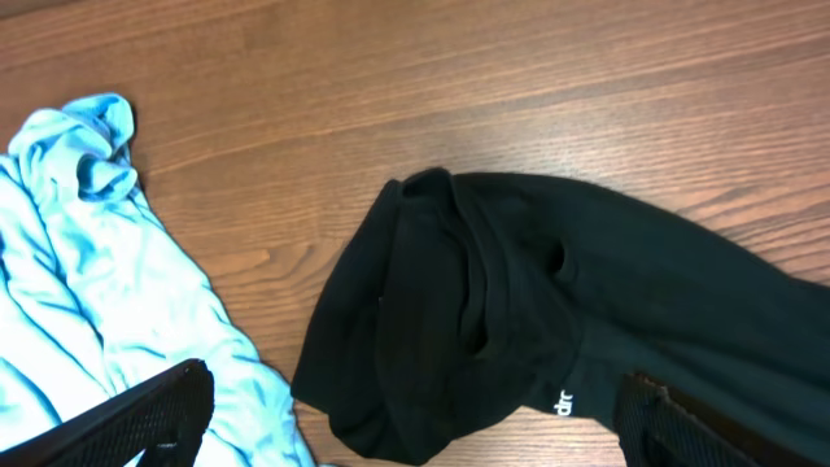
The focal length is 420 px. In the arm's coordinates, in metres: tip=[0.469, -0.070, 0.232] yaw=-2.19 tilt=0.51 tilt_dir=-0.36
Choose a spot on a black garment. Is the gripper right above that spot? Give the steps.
Black garment: at (523, 287)
Spot straight below the gripper: (457, 292)
Error right in the image ≈ 0.047 m
Error up in the image ≈ 0.005 m
Image right, in the arm's axes = (cos(yaw), sin(yaw)) = (cos(-2.19), sin(-2.19)) = (-0.580, -0.814)
Image up, in the arm's axes = (-sin(yaw), cos(yaw)) = (0.814, -0.580)
Move = error right × image right + error up × image up = 0.047 × (-0.580, -0.814) + 0.005 × (0.814, -0.580) = (-0.023, -0.041) m
Target = tip + move = (0.469, -0.070) + (-0.023, -0.041) = (0.446, -0.111) m
Distance to move = √((-0.023)² + (-0.041)²) = 0.047 m
Lined up (within 0.02 m)? 0.047 ≥ 0.02, so no
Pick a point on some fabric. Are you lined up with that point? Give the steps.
Fabric: at (113, 311)
Spot straight below the gripper: (457, 292)
Error right in the image ≈ -0.302 m
Error up in the image ≈ -0.026 m
Image right, in the arm's axes = (cos(yaw), sin(yaw)) = (cos(-2.19), sin(-2.19)) = (-0.580, -0.814)
Image up, in the arm's axes = (-sin(yaw), cos(yaw)) = (0.814, -0.580)
Move = error right × image right + error up × image up = -0.302 × (-0.580, -0.814) + (-0.026) × (0.814, -0.580) = (0.154, 0.261) m
Target = tip + move = (0.469, -0.070) + (0.154, 0.261) = (0.623, 0.191) m
Distance to move = √(0.154² + 0.261²) = 0.303 m
Lined up (within 0.02 m)? 0.303 ≥ 0.02, so no
